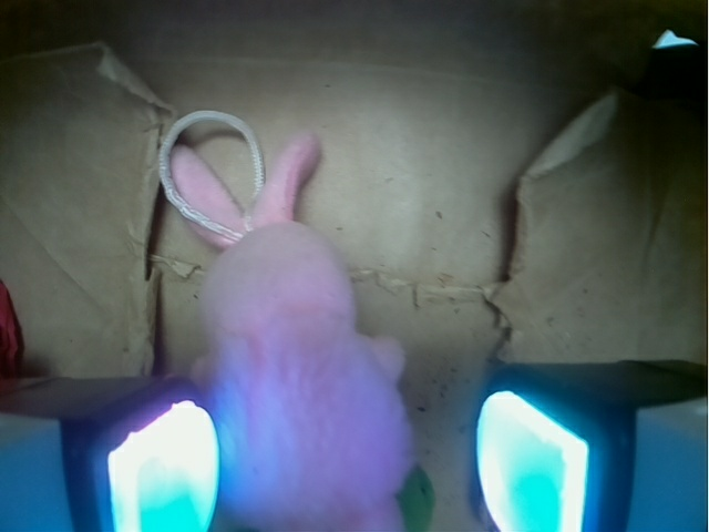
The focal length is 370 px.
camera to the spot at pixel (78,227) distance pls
Around 5.0 in.
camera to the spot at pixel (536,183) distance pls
Around 5.3 in.
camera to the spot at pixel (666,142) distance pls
Around 5.5 in.
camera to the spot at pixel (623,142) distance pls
Around 5.5 in.
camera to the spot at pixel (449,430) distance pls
Around 5.2 in.
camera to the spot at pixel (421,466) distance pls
Around 5.2 in.
